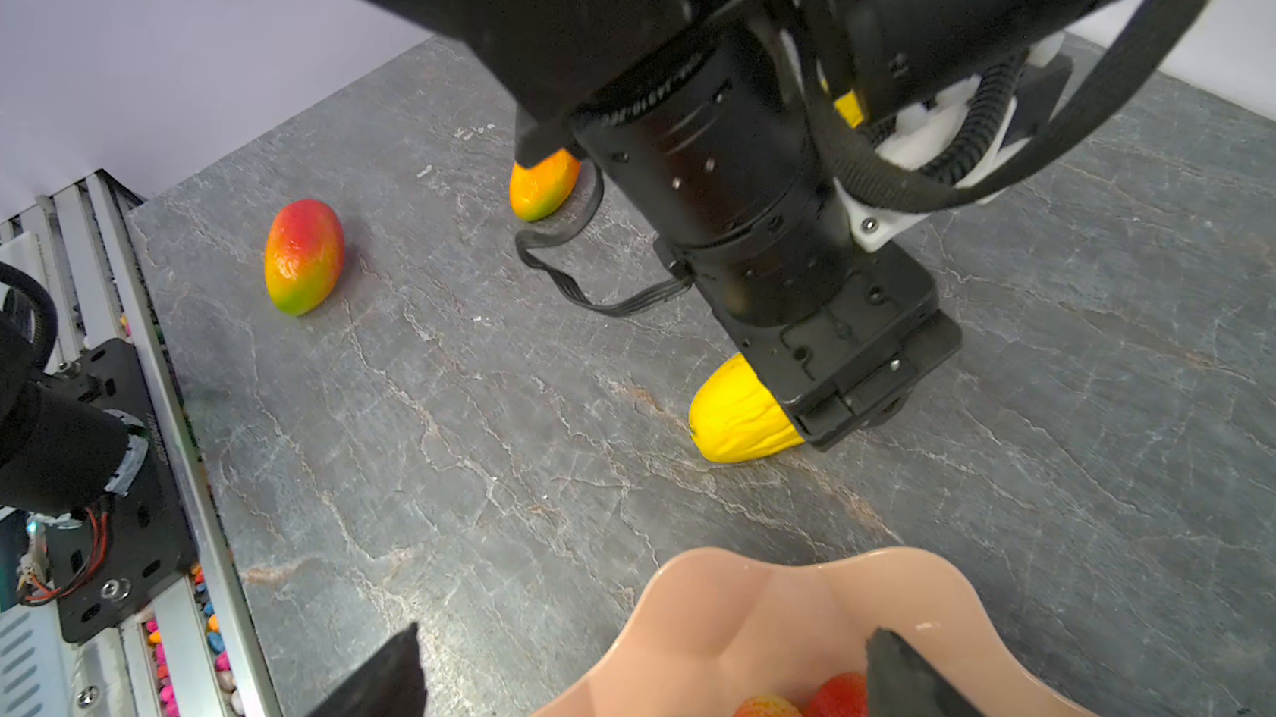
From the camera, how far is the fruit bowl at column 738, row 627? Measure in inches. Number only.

8.7

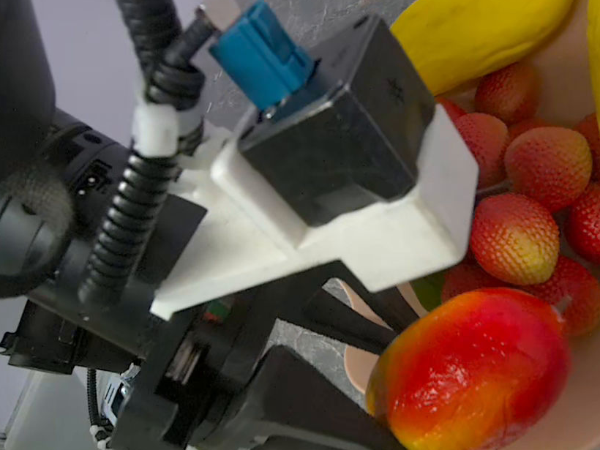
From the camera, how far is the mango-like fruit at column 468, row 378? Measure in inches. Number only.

5.9

